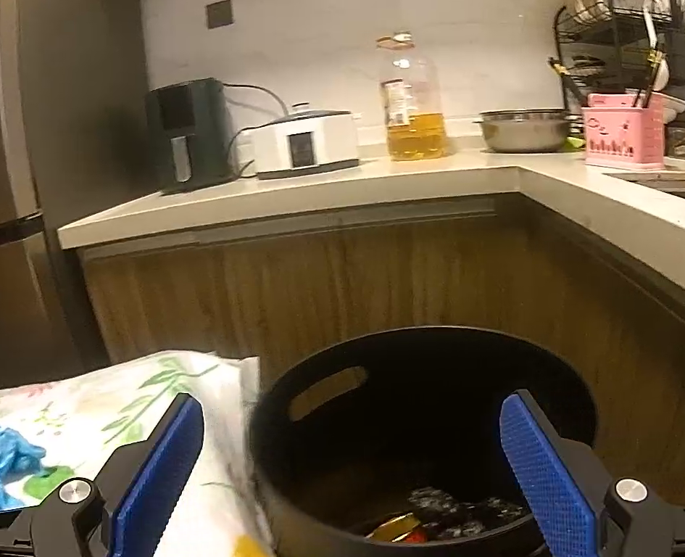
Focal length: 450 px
- larger camera distance the spot at pixel (620, 244) or the spot at pixel (122, 133): the spot at pixel (122, 133)
- the black bin at (425, 392) distance from lens: 38.0 cm
- the spot at pixel (346, 225) vs the spot at pixel (67, 512) farther: the spot at pixel (346, 225)
- direct distance the spot at pixel (233, 506)–the black bin at (425, 392): 19.0 cm
- the spot at pixel (233, 506) depth (from camera): 31.6 cm
- the spot at pixel (254, 121) distance from the spot at pixel (620, 244): 115.8 cm
